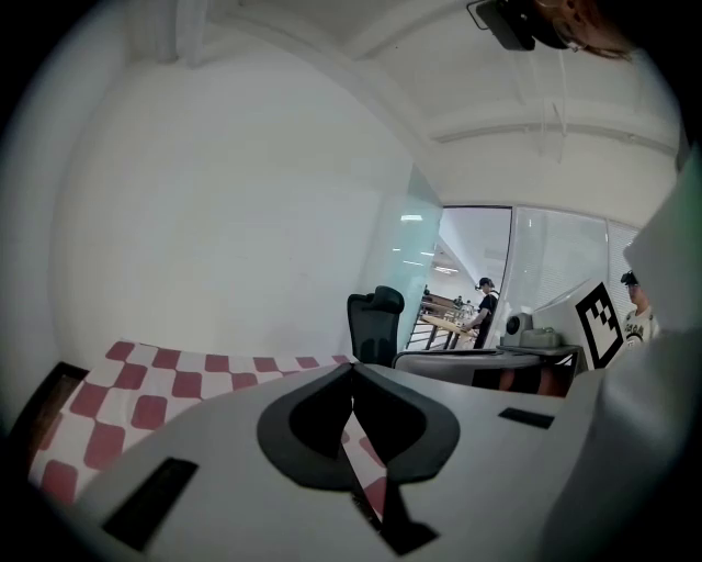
Which lies at a shorter distance from the camera: the surface at (264, 234) or the surface at (344, 345)?
The surface at (264, 234).

What is the Euclidean distance between the surface at (487, 191) and the surface at (384, 200) in m?
~1.39 metres.

Looking at this photo, what's the depth of the surface at (467, 192) in m?
~1.67 metres.

camera to the surface at (487, 191) distance pls
Use m.
~1.49 metres.

